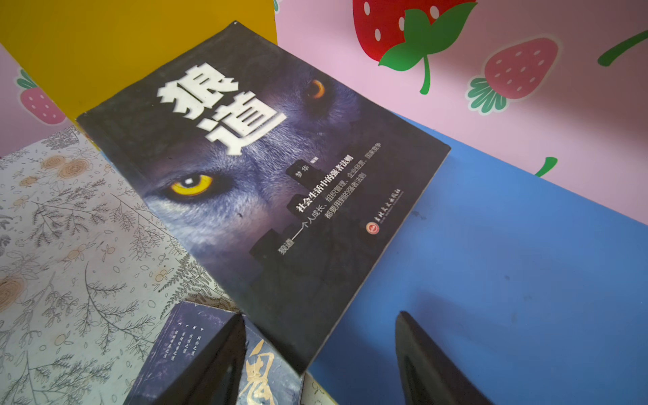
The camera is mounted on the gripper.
Input: Relative to the camera, where is the dark portrait book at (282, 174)? Axes are x right, y down, z forward; units are cm.
Output: -2.2, -1.2, 12.8
